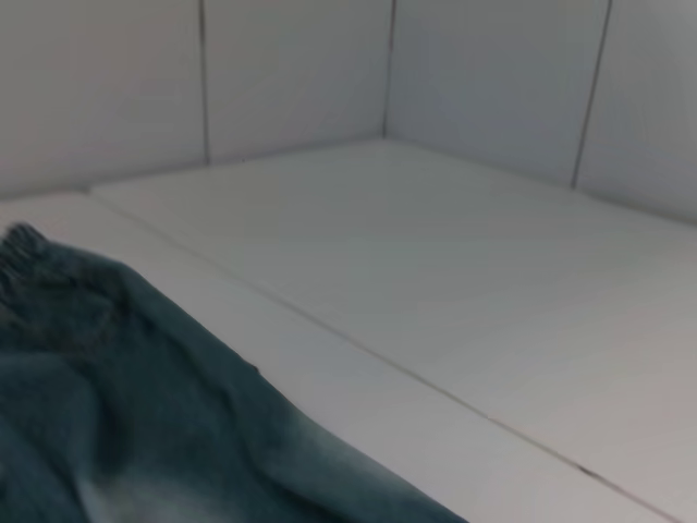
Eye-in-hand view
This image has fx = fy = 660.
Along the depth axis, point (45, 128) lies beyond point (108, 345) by thirty-six centimetres.
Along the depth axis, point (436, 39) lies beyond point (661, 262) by thirty-six centimetres.
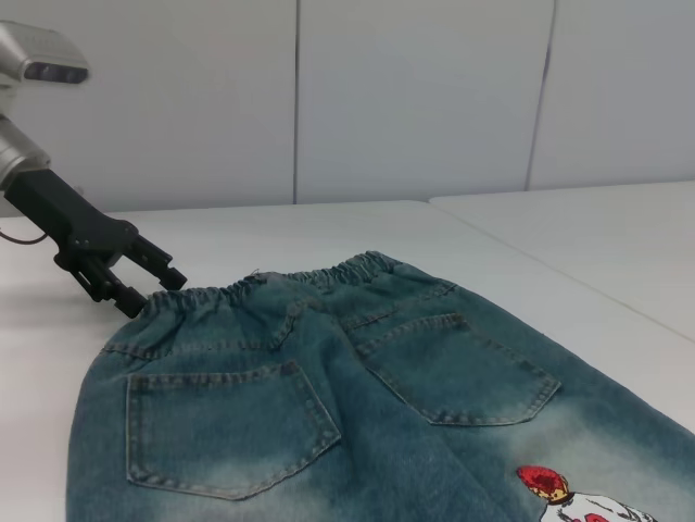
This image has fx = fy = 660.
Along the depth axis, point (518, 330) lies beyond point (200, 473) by twenty centimetres.
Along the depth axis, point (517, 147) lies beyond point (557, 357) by fifty-two centimetres.
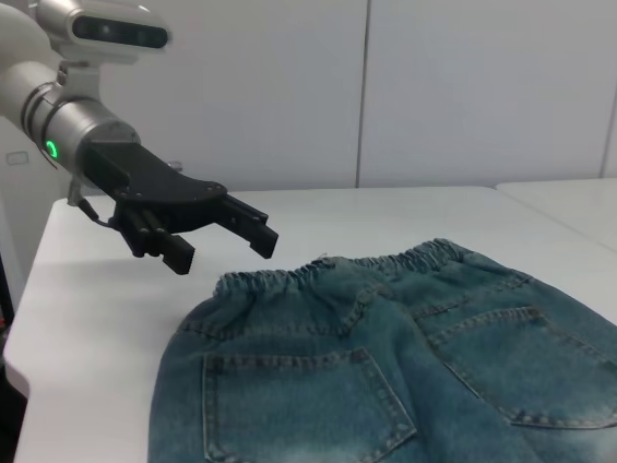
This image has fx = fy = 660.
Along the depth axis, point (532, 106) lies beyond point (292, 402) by fifty-three centimetres.
